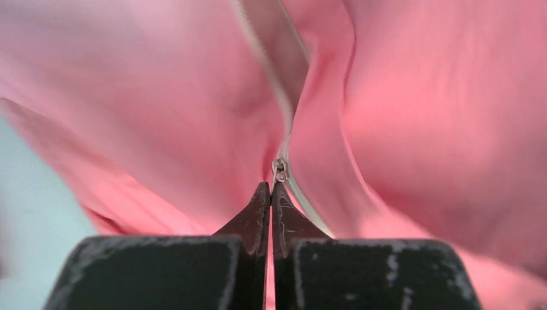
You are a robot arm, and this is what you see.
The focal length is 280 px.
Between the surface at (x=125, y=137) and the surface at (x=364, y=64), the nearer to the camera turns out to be the surface at (x=364, y=64).
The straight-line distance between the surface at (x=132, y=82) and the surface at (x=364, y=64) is 6.7 inches.
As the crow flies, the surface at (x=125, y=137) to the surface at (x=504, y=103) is 10.8 inches.
